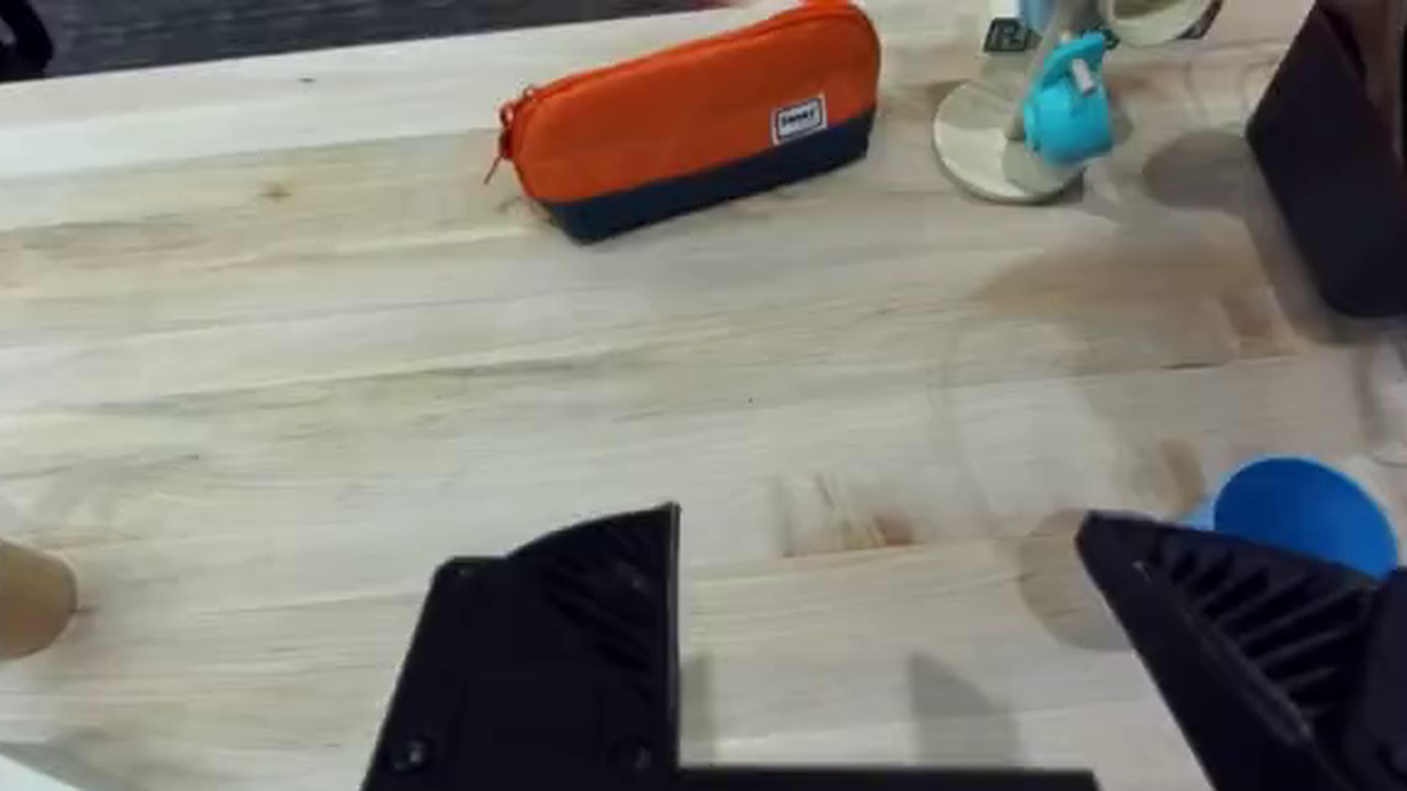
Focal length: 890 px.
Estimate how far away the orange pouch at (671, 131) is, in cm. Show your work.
Actual size ≈ 22.8 cm
Endpoints: (522, 179), (878, 66)
Size in the image = √((878 − 522)² + (179 − 66)²) = 374 px
Depth = focal length × actual size ÷ size in the image = 890 × 22.8 ÷ 374 = 54.3 cm
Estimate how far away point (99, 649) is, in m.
0.49
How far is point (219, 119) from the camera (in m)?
0.64
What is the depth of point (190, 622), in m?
0.50
